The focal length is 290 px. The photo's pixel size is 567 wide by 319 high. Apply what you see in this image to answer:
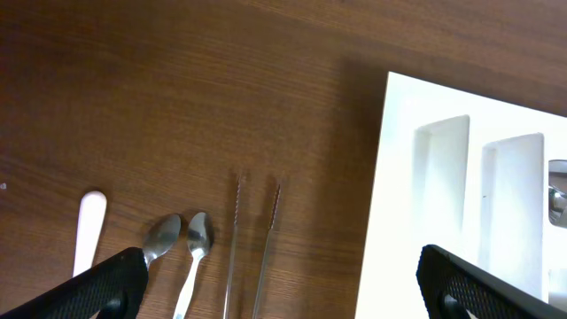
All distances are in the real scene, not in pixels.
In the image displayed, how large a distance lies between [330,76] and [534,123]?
0.712ft

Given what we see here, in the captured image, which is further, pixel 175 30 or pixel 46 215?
pixel 175 30

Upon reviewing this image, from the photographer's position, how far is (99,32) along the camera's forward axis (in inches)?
12.21

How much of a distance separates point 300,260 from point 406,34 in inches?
11.83

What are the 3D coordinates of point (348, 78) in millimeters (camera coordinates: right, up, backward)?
(74, 95, -335)

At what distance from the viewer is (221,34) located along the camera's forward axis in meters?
0.33

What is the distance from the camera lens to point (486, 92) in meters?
0.35

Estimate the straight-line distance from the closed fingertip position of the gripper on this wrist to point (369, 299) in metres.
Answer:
0.18

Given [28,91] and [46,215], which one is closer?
[46,215]

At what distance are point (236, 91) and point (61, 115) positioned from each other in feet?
0.58

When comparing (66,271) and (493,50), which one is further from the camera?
(493,50)

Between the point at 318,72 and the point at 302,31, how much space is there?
0.06m

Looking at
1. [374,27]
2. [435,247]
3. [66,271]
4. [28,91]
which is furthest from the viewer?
[374,27]

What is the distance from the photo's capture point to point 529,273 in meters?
0.27

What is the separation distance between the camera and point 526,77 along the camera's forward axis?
367mm

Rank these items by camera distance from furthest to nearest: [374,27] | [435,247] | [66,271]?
[374,27], [66,271], [435,247]

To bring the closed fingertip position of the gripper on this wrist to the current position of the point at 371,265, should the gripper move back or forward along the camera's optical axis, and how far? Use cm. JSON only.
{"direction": "forward", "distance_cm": 14.7}

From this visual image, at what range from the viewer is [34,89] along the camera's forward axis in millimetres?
290

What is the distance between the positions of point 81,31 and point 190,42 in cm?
11.5

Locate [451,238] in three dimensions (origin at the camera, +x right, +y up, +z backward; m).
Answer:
(0.157, -0.074, -0.269)

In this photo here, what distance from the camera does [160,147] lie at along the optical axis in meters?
0.29

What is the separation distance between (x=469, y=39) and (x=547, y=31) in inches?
4.70

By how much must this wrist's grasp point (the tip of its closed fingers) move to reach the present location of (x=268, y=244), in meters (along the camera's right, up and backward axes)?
(-0.015, -0.050, -0.191)

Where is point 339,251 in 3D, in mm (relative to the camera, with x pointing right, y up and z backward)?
(56, -93, -294)

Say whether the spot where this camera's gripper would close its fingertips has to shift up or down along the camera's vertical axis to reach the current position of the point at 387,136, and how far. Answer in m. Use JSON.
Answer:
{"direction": "up", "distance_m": 0.056}

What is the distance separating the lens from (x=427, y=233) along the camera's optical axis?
0.30 meters

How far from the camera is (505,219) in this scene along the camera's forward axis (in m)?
0.30
